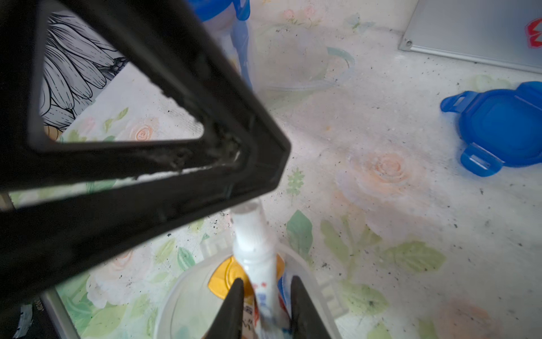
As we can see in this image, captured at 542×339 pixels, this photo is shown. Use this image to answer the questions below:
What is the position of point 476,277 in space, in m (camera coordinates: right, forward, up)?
(0.199, 0.179, -0.088)

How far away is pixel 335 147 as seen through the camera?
249 mm

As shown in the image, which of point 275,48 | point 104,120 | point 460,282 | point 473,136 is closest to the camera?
point 460,282

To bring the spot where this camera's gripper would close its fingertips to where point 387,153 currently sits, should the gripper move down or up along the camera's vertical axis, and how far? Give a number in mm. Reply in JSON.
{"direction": "up", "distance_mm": 77}

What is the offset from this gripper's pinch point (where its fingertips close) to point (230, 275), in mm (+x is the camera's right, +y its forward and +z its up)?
(-20, 7, 1)

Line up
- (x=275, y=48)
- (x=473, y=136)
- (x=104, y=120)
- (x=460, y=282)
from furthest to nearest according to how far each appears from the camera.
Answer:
(x=104, y=120) → (x=275, y=48) → (x=473, y=136) → (x=460, y=282)

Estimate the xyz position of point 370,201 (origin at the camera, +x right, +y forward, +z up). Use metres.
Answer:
(0.121, 0.219, -0.027)

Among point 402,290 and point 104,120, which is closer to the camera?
point 402,290

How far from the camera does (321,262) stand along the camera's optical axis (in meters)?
0.21

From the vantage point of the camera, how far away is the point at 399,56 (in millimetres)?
272

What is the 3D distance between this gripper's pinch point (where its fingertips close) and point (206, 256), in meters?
0.17

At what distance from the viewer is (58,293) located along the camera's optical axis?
271 mm

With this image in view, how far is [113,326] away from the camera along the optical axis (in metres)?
0.24

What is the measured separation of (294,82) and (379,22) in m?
0.16

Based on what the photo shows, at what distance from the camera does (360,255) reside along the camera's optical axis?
0.20 m

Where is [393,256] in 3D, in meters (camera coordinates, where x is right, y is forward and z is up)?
(0.133, 0.197, -0.077)

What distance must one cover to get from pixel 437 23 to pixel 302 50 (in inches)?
6.76

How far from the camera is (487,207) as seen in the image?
0.19m

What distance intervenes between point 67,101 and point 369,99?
23.99 inches

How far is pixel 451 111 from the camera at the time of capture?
223 mm

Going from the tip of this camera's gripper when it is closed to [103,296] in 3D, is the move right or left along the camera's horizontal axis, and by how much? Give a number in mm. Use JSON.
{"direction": "left", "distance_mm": 218}

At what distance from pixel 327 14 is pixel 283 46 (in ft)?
0.31

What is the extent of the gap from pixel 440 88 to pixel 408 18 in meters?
0.13

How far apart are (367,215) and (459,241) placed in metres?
0.09

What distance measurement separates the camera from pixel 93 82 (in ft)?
1.45

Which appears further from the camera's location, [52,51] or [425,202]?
[52,51]
